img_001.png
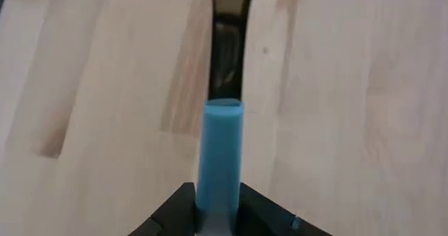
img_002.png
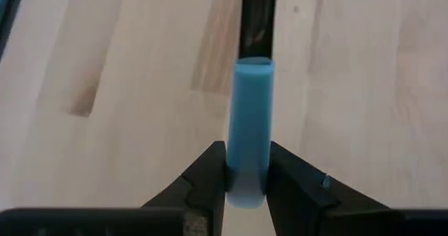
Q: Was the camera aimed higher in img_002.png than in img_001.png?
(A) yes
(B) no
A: B
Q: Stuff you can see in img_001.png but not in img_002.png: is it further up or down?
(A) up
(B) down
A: A
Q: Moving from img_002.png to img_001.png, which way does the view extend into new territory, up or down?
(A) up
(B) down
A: A
